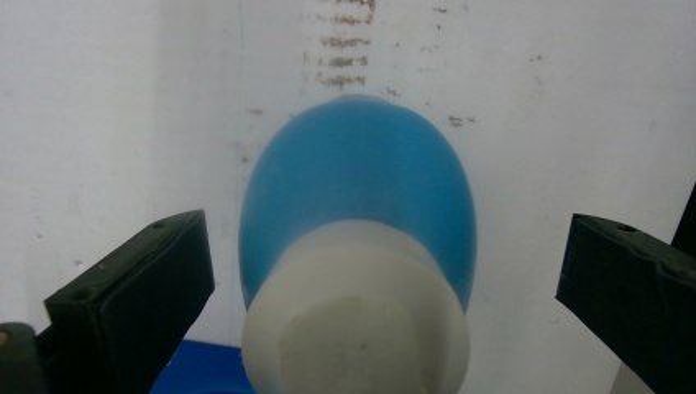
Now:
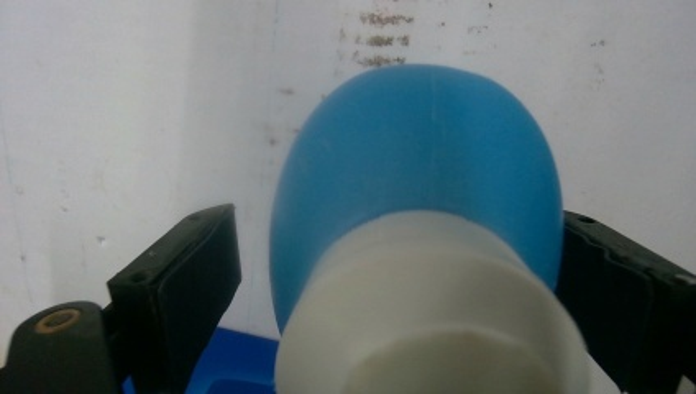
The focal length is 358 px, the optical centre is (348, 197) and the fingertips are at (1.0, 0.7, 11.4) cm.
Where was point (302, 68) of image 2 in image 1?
[270, 89]
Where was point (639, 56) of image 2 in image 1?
[572, 69]
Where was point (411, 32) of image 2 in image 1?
[369, 53]
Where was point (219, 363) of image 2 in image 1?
[203, 377]
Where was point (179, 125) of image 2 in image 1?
[152, 147]
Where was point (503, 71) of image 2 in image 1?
[454, 86]
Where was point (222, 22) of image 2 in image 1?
[190, 48]
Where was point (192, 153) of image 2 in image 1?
[166, 174]
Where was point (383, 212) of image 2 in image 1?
[325, 222]
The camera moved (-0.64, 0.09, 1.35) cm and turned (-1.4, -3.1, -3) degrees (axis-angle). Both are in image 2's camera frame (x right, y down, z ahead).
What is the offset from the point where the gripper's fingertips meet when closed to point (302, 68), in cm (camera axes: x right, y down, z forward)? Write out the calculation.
In image 1: (270, 89)
Lens distortion: small
Corrected for the turn = (270, 89) rotated by (1.4, 3.1, 3) degrees = (295, 77)
Shift in y = 77 − 68 = 9 px, too small to triangulate
Estimated depth ≈ 20.9 cm
Right of the camera = (x − centre x) × depth / focal length = (302 − 348) × 20.9 / 358 = -2.7 cm
Down from the camera = (y − centre y) × depth / focal length = (68 − 197) × 20.9 / 358 = -7.5 cm
From the fingertips = (right, down, depth) − fingertips = (-2.7, -7.5, 20.9) − (1.0, 0.7, 11.4) = (-3.7, -8.2, 9.5) cm
Would the fingertips close on that exact spot? no
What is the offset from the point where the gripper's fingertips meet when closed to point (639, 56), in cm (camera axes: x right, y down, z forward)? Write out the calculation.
In image 1: (572, 69)
Lens distortion: small
Corrected for the turn = (572, 69) rotated by (1.4, 3.1, 3) degrees = (609, 67)
Shift in x = 609 − 639 = -30 px
Pixels from centre = 609 − 348 = 261 px
Depth = (focal length × move right − pixels from centre × move ahead) / shift = (358 × (-0.64) − 261 × 1.35) / (-30) = (-229.12 − 352.35) / (-30) = -581.47 / (-30) = 19.4 cm
Right of the camera ≈ 16.0 cm
Down from the camera ≈ -7.7 cm
From the fingertips = (right, down, depth) − fingertips = (16.0, -7.7, 19.4) − (1.0, 0.7, 11.4) = (15.0, -8.4, 8.0) cm
Would the fingertips close on that exact spot? no
